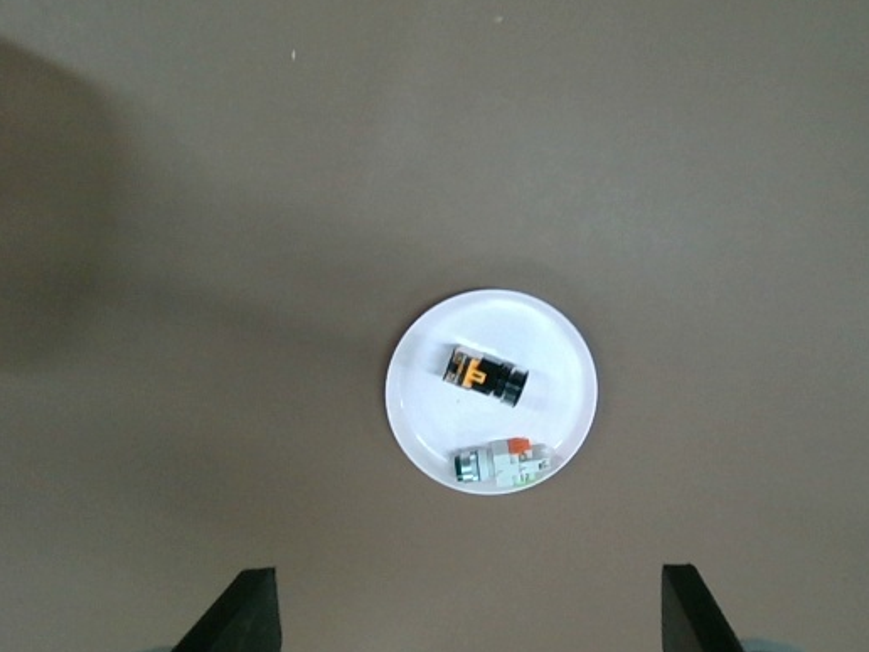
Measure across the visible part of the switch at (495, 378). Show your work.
True size ≈ 6.5 cm
Endpoints: (449, 362), (522, 388)
Apparent size = √((522 − 449)² + (388 − 362)²) = 77 px
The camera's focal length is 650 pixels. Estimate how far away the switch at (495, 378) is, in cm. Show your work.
Depth = focal length × true size / apparent size = 650 × 6.5 / 77 = 54.9 cm
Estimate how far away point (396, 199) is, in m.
0.55
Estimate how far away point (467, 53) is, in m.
0.53
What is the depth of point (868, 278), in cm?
59.4
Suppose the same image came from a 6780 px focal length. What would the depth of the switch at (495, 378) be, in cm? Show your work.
Depth = focal length × true size / apparent size = 6780 × 6.5 / 77 = 572.3 cm
